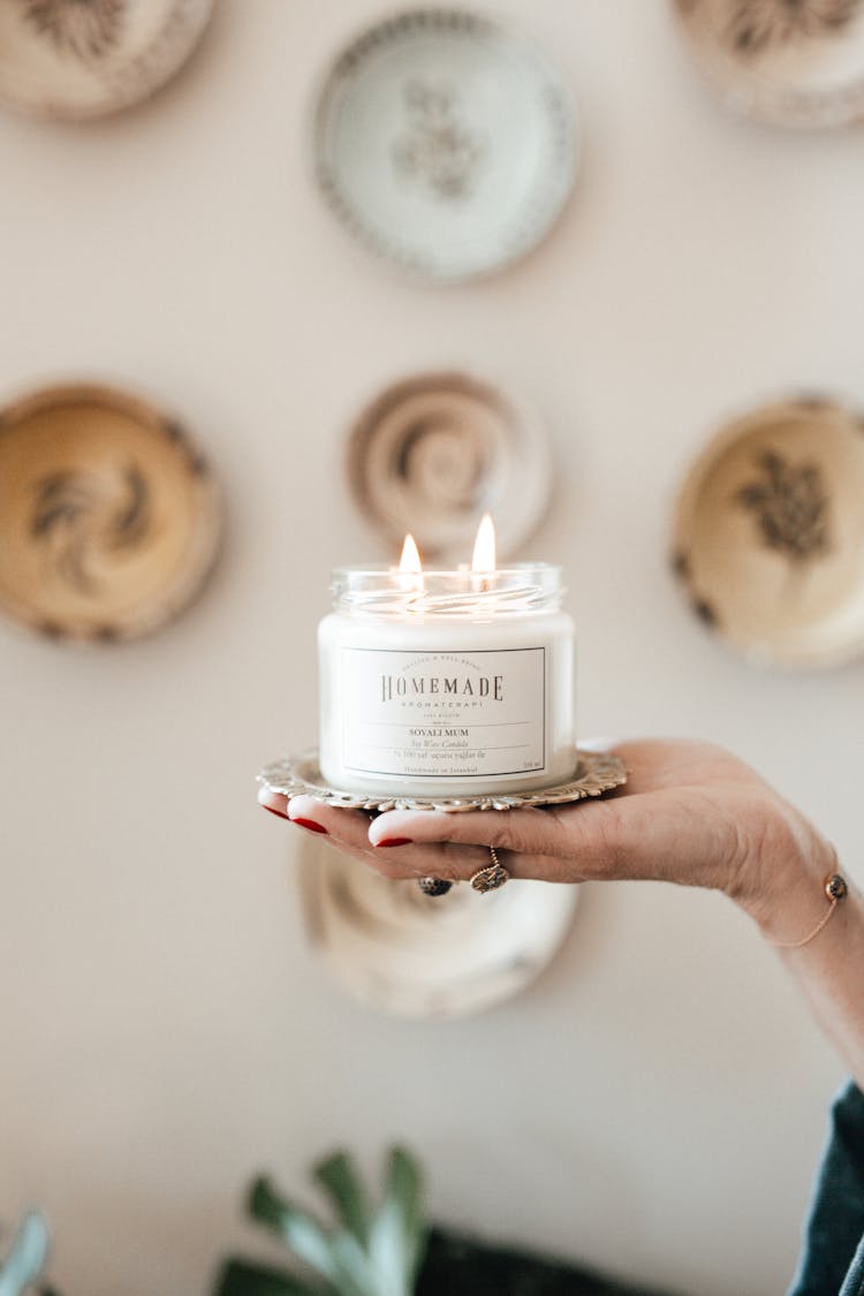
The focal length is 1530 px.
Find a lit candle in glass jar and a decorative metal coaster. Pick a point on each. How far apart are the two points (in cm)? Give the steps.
Lit candle in glass jar: pixel (448, 677), depth ≈ 54.2 cm
Decorative metal coaster: pixel (318, 789), depth ≈ 56.3 cm
Difference across the image ≈ 6.3 cm
Depth difference = 56.3 − 54.2 = 2.1 cm
Straight-line distance = √(difference across the image² + depth difference²) = √(6.3² + 2.1²) = 6.6 cm
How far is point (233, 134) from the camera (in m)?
0.84
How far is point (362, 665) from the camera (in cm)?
55.2
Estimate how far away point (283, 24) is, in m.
0.83
